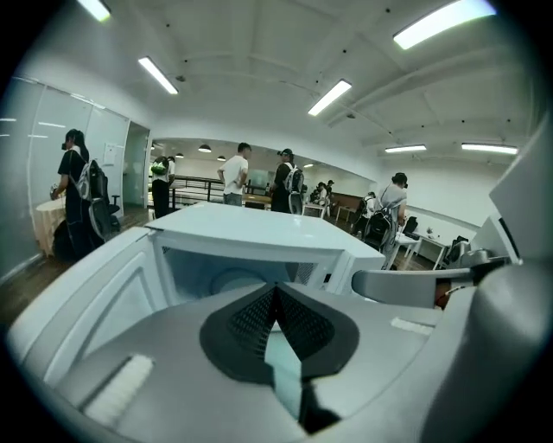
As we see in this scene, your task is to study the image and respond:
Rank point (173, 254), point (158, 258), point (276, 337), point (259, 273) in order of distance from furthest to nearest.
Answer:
1. point (259, 273)
2. point (276, 337)
3. point (173, 254)
4. point (158, 258)

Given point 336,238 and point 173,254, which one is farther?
point 336,238

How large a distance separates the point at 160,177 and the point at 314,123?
4509 mm

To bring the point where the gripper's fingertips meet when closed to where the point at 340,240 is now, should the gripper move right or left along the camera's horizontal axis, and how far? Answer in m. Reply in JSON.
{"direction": "right", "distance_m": 0.139}

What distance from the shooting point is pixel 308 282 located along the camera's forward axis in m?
0.257

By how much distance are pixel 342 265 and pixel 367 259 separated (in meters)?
0.049

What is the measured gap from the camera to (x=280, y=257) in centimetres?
21.6

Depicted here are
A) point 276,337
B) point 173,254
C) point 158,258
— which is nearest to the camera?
point 158,258

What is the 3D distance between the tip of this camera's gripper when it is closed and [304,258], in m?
0.124

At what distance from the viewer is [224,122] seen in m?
3.105

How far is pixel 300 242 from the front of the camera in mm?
230

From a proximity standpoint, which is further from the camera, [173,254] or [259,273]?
[259,273]

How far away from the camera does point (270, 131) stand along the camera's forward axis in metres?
3.437

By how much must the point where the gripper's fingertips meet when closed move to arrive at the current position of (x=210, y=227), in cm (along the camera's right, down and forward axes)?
(-12.4, -3.9, 10.9)

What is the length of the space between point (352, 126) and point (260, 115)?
2899 millimetres

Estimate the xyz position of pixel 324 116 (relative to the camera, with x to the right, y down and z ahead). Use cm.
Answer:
(152.6, -320.6, 330.3)

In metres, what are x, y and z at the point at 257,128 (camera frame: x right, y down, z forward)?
(-0.536, -2.651, 3.344)

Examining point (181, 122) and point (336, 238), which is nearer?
point (336, 238)

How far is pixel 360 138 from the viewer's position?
12.290ft

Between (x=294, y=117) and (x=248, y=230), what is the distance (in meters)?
4.502

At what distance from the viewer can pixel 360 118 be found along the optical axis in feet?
8.998

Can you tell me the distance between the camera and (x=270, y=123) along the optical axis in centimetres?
335.1

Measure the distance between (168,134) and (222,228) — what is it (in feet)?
15.717

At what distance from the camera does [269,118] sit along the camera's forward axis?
3292 mm

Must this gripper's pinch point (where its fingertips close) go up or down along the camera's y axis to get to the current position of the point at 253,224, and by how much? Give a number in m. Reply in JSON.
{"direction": "up", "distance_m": 0.042}

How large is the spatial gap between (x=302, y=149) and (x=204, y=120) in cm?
309.5

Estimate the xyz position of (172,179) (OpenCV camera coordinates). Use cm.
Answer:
(-233.7, -90.1, 244.3)
